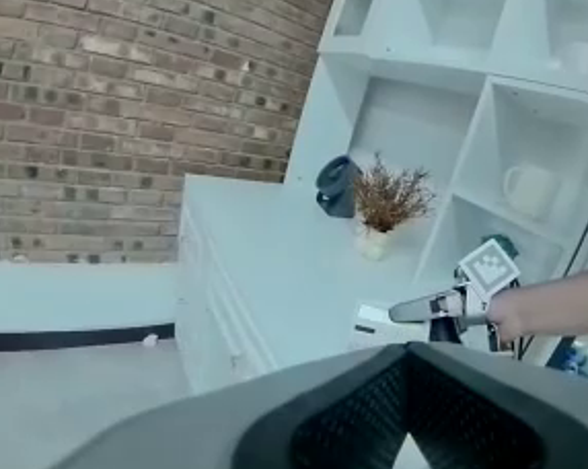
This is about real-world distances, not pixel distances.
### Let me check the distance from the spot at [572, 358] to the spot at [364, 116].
127.9 cm.

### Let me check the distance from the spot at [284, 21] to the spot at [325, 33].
17.8 cm.

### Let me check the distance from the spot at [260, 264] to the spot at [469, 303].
43.3 cm.

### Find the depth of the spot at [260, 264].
67.6 cm.

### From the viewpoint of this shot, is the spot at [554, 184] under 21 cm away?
No.

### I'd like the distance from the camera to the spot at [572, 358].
80.5 cm.

